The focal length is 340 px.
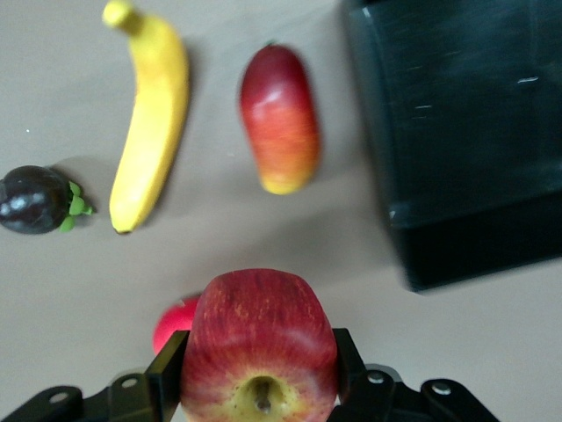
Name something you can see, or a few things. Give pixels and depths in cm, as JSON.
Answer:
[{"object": "apple", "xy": [260, 344], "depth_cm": 12.2}]

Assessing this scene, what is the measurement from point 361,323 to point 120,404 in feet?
1.069

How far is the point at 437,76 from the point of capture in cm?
29.8

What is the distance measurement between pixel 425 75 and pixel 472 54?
0.042 m

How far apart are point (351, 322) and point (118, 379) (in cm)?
31.2

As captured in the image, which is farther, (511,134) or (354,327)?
(354,327)

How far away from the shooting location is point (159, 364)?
0.125m

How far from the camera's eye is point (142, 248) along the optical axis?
35.8 centimetres

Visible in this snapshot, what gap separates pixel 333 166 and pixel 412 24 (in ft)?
0.448

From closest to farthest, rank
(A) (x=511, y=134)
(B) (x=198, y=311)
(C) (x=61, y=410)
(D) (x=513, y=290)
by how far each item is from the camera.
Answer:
(C) (x=61, y=410), (B) (x=198, y=311), (A) (x=511, y=134), (D) (x=513, y=290)

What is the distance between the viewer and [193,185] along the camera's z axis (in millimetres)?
335

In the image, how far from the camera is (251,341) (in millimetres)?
122

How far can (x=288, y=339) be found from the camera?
0.124 metres

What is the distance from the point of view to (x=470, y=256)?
0.291 metres

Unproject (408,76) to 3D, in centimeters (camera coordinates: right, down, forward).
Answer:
(11.0, -12.1, 29.8)

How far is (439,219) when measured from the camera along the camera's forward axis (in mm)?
341

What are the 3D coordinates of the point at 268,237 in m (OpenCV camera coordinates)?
(-0.016, 0.024, 0.353)

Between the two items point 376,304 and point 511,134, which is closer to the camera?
point 511,134
